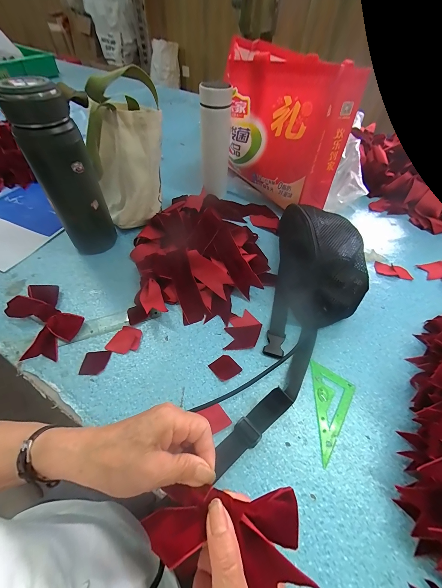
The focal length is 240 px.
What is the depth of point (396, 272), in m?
0.48
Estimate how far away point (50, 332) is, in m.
0.35
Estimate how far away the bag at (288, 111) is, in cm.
51.6
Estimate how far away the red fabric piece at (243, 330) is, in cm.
37.5
